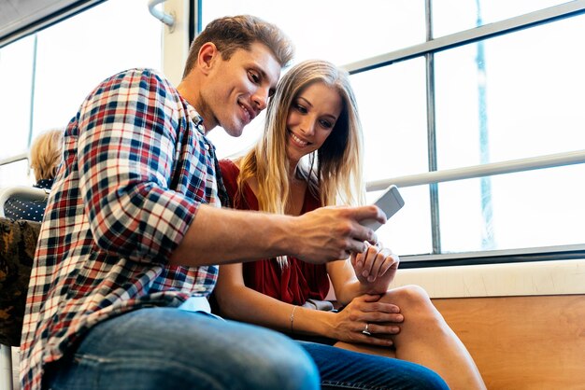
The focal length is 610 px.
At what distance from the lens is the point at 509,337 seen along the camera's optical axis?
1.29 m

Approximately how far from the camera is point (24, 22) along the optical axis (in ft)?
9.39

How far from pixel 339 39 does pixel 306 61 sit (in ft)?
1.63

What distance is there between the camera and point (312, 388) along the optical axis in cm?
57

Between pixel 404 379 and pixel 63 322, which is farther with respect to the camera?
pixel 404 379

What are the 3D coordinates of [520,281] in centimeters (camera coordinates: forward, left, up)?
(128, -48, -18)

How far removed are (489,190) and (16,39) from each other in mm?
2437

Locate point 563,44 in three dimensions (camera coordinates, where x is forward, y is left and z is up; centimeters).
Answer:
(146, -64, 36)

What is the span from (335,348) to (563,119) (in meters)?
0.83

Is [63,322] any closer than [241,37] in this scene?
Yes

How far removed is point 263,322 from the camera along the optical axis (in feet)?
3.68

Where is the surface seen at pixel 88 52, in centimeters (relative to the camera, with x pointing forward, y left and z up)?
(279, 93, 65)

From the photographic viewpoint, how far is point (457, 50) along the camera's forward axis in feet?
5.21

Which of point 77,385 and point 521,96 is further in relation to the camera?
point 521,96

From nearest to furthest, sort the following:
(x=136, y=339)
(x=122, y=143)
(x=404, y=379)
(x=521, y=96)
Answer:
1. (x=136, y=339)
2. (x=122, y=143)
3. (x=404, y=379)
4. (x=521, y=96)

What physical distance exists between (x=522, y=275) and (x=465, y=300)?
134 mm

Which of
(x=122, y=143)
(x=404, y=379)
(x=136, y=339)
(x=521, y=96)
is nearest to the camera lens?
(x=136, y=339)

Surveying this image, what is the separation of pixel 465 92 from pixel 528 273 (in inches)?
20.7

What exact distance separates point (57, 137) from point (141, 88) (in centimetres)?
133

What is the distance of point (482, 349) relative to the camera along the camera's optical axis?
1.32 m

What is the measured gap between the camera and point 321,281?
4.33 feet

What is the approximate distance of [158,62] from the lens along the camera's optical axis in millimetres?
2328

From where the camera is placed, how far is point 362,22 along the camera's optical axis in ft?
5.90
